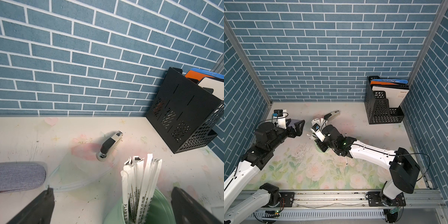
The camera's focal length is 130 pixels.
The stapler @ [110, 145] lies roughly 13.3 inches from the fingertips.
